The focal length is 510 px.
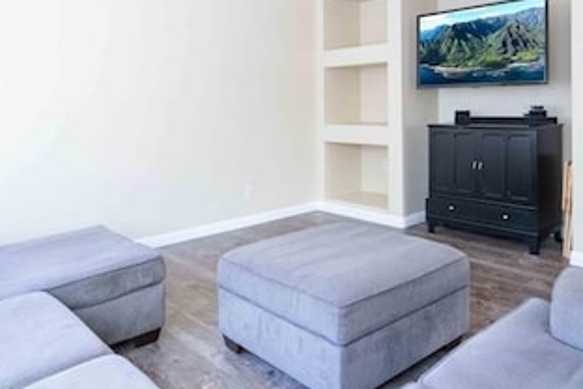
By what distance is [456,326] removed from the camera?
234 cm

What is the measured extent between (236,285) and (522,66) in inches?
114

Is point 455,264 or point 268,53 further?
point 268,53

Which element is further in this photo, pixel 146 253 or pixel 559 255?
pixel 559 255

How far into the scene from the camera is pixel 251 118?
4961mm

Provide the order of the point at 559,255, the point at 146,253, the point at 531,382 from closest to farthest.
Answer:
the point at 531,382 → the point at 146,253 → the point at 559,255

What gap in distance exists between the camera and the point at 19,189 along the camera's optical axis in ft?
12.7

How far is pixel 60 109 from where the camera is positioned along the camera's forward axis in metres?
3.95

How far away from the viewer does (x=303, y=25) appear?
5208 millimetres

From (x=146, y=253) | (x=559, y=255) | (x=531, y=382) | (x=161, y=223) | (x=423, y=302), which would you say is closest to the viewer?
(x=531, y=382)

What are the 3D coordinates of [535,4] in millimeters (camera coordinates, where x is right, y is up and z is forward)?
(1900, 1475, 3661)

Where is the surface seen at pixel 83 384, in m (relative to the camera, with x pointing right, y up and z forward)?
(-0.54, -0.49, 1.50)

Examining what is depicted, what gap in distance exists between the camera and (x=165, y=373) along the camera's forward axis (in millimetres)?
2447

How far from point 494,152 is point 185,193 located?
8.69ft

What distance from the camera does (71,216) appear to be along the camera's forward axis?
411cm

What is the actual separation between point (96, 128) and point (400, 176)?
2.65 meters

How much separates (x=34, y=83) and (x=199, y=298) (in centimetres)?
197

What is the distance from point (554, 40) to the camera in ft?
13.3

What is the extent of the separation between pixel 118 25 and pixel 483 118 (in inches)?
126

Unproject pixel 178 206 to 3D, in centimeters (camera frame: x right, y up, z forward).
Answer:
(-95, -8, 461)

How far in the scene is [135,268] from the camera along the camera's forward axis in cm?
260

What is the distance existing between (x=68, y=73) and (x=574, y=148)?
3.72 m
